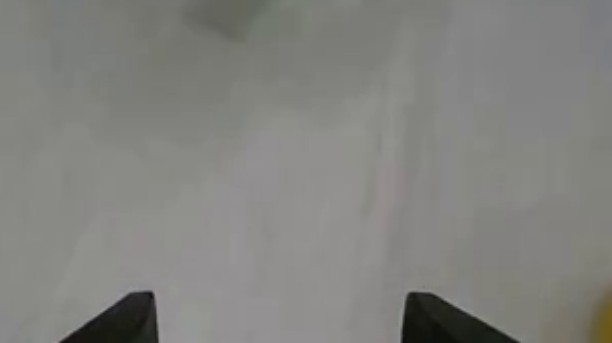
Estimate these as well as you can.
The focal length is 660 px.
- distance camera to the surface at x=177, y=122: 26 cm
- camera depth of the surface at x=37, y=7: 26 cm
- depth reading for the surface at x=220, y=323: 23 cm
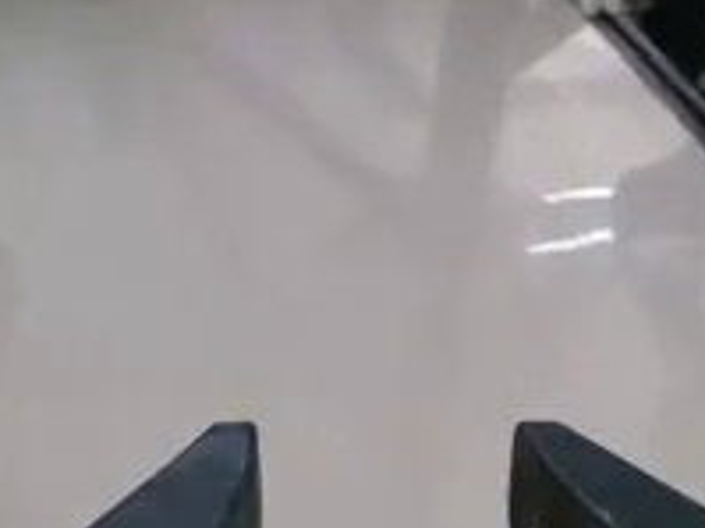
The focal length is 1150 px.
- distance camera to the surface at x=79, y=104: 47 cm
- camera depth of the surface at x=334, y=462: 34 cm
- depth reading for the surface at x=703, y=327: 40 cm
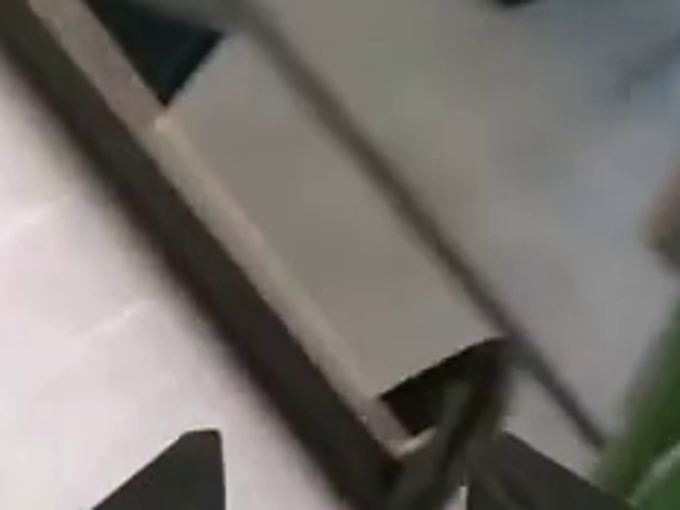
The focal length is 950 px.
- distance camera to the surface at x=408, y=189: 198 cm
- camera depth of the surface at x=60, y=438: 27 cm
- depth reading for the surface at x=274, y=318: 34 cm
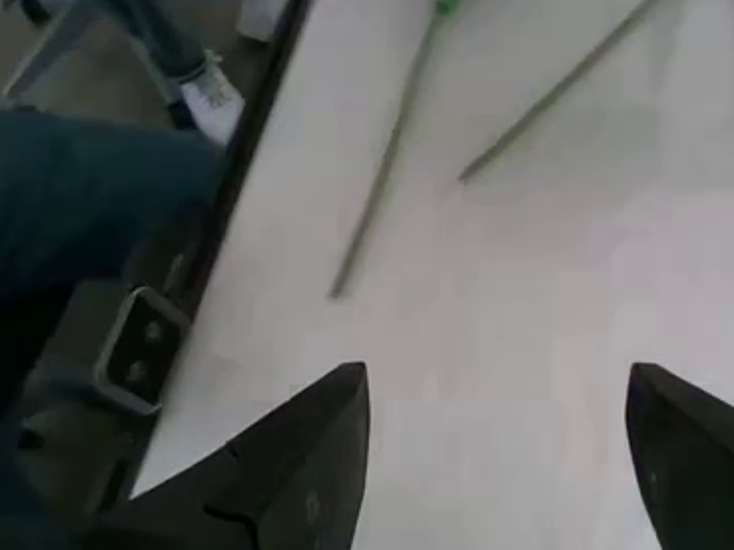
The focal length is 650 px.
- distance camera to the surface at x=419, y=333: 29 cm
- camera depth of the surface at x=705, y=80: 32 cm
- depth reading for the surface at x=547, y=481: 25 cm
